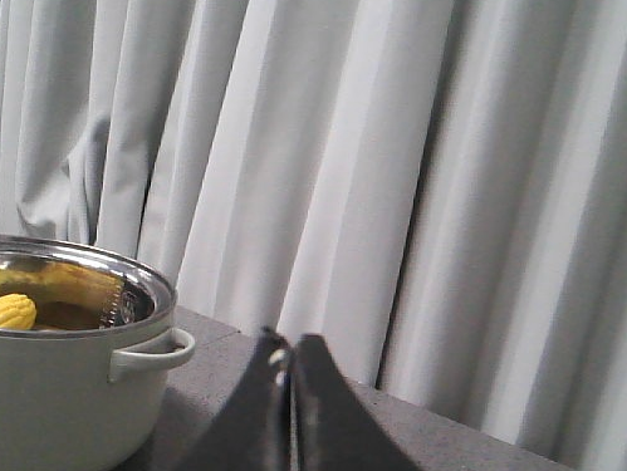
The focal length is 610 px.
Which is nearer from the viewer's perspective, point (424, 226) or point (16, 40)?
point (424, 226)

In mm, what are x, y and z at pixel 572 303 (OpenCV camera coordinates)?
(286, 74, 699)

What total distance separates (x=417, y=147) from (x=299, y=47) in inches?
8.24

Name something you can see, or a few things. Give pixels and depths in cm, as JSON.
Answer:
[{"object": "pot", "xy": [23, 412], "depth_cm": 41.2}]

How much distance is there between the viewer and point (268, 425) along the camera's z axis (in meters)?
0.085

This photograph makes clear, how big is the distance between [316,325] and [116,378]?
394 millimetres

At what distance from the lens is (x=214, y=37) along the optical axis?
0.839 metres

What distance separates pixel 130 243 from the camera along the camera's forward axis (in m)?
0.953

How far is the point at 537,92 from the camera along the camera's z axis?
0.704 meters

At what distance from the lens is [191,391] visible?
0.662 meters

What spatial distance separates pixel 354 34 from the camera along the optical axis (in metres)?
0.764

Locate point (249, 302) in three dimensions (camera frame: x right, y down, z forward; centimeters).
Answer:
(-9.0, 9.3, 85.9)

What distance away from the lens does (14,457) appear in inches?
16.47

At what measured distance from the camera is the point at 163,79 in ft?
3.006

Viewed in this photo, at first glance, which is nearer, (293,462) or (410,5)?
(293,462)

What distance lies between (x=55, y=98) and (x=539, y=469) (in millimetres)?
868

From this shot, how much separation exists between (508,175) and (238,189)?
1.137 feet

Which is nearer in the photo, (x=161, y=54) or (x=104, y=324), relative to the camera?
(x=104, y=324)
